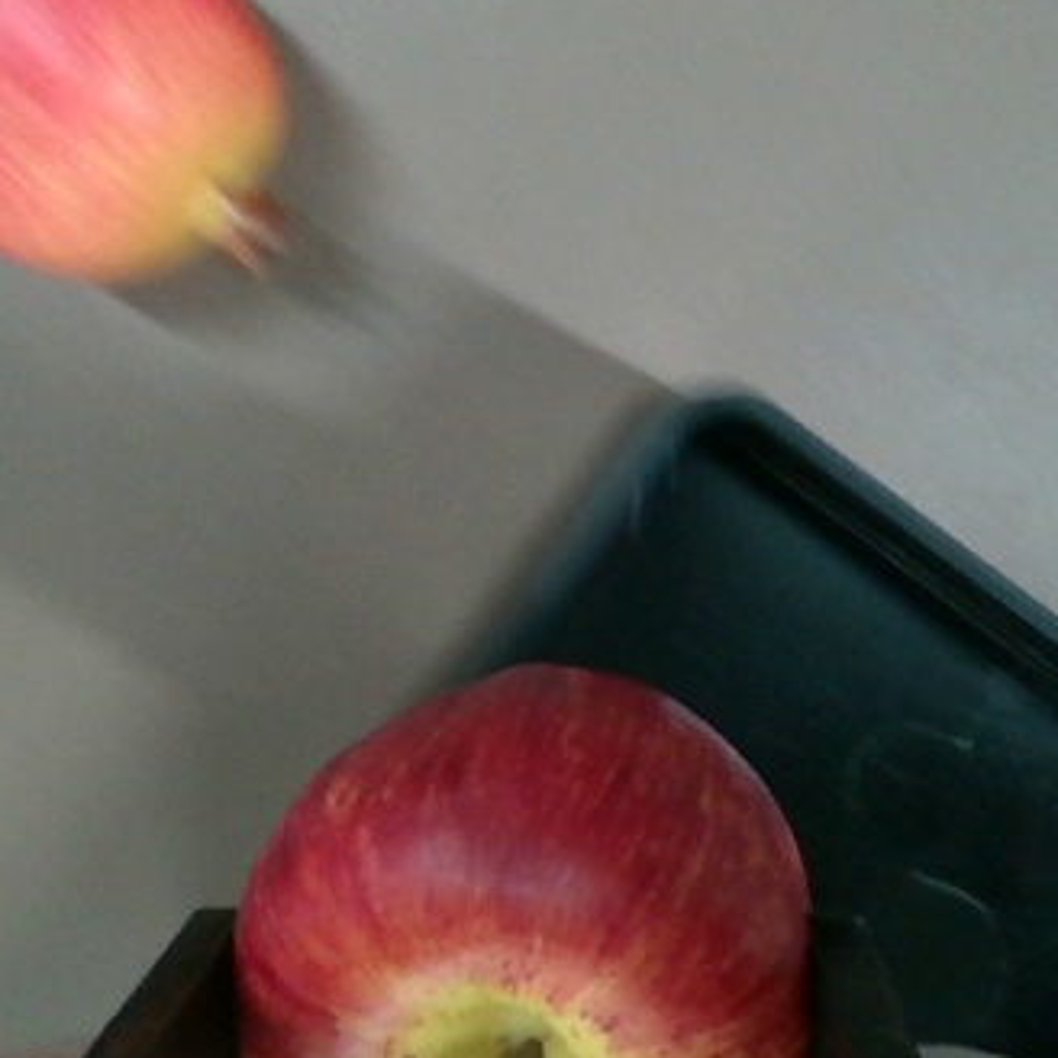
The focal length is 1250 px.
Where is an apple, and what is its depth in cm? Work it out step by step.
Position in the image: (524, 978)
Edges: (240, 982), (804, 982)
Size in pixels = 804 − 240 = 564 px
Real size ≈ 6.3 cm
Distance from the camera = focal length × real size / size in pixels = 1250 × 6.3 / 564 = 14.0 cm
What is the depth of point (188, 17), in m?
0.233
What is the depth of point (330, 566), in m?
0.316
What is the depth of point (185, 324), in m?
0.301
